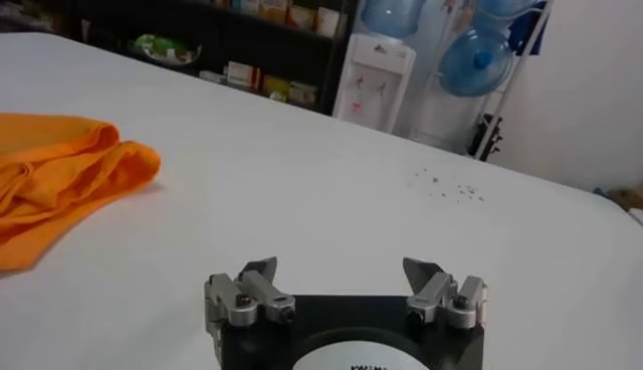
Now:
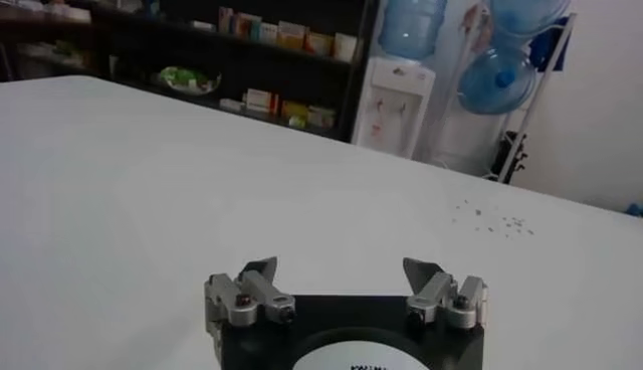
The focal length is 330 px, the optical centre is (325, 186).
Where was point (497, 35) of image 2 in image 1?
[478, 16]
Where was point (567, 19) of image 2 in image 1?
[545, 3]
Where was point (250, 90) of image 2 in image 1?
[231, 63]
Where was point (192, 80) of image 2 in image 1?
[170, 50]
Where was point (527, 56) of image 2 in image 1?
[506, 39]
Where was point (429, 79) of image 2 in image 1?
[410, 58]
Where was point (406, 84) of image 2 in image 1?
[387, 63]
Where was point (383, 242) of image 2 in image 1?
[338, 202]
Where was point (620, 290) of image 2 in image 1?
[552, 249]
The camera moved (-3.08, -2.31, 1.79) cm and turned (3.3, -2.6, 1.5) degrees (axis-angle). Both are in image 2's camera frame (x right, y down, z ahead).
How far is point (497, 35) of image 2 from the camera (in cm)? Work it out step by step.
Same point in image 1: (478, 16)
Lens distortion: small
Without the rotation = (478, 16) rotated by (-3.3, 2.6, -1.5) degrees = (488, 32)
Shift in x = 488 - 497 = -9 px, too small to triangulate
Depth by eye ≈ 136.0 cm
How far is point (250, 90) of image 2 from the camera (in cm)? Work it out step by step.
Same point in image 1: (231, 63)
Lens distortion: small
Without the rotation = (231, 63) rotated by (-3.3, 2.6, -1.5) degrees = (246, 88)
Shift in x = 246 - 250 = -4 px, too small to triangulate
Depth by eye ≈ 188.2 cm
